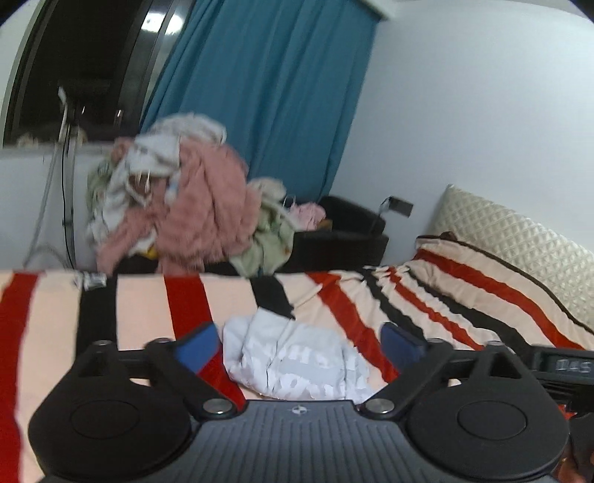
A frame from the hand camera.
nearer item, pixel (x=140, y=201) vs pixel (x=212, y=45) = Pixel (x=140, y=201).
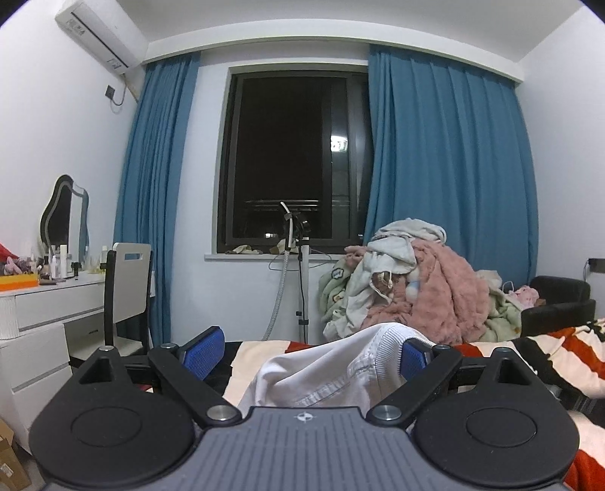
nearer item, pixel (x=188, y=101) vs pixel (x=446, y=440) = Pixel (x=446, y=440).
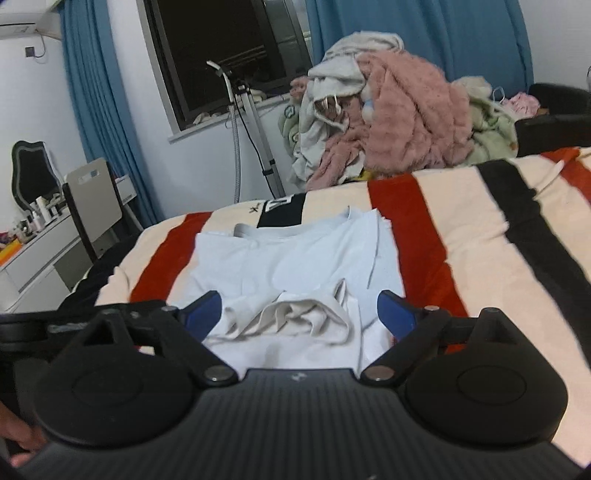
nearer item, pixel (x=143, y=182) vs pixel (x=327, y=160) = Pixel (x=327, y=160).
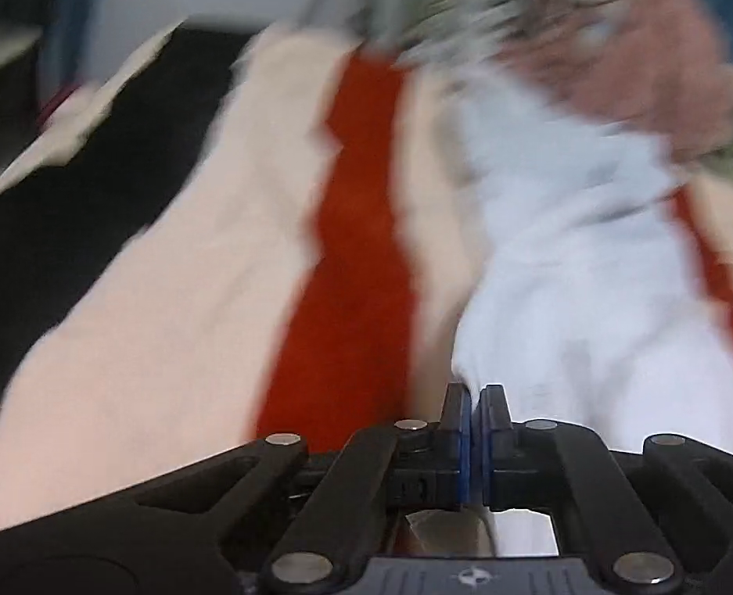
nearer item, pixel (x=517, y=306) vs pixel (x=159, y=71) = Pixel (x=517, y=306).
